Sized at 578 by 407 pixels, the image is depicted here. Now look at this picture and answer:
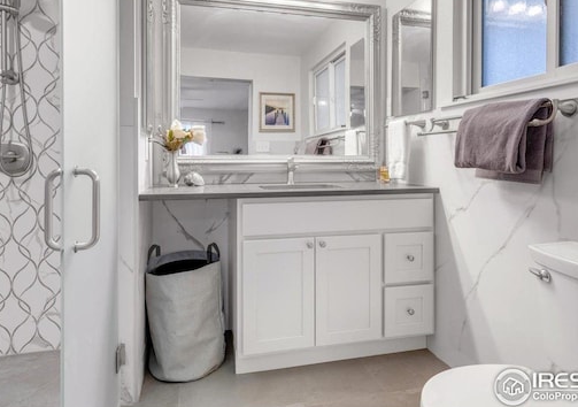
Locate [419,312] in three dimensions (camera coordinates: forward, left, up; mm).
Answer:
(1887, -661, -547)

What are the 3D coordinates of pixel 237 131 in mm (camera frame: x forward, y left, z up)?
(2109, 317, 439)

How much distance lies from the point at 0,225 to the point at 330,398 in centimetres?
177

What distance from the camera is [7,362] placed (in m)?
1.74

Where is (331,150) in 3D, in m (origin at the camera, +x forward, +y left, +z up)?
(2.29, -0.27, 0.35)

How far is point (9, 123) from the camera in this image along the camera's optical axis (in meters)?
1.67

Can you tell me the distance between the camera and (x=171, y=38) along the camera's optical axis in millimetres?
1919

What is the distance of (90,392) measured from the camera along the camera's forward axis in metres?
1.04

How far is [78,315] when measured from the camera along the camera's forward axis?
928 mm

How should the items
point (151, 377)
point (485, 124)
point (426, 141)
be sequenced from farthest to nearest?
point (426, 141)
point (151, 377)
point (485, 124)

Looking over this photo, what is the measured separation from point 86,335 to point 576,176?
163 centimetres

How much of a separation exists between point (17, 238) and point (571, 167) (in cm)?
241

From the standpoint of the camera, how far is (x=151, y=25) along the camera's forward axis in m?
1.79

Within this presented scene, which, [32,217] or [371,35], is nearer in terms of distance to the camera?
[32,217]

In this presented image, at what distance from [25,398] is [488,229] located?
84.5 inches

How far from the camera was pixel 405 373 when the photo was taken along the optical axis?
1.78 metres

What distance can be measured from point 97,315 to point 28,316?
1.04 meters

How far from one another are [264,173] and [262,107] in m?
0.40

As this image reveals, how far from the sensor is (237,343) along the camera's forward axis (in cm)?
165

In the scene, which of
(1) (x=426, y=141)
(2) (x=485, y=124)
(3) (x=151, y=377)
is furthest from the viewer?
(1) (x=426, y=141)

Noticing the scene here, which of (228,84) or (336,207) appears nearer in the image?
(336,207)

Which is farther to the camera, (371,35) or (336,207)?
(371,35)

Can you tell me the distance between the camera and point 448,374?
1015mm
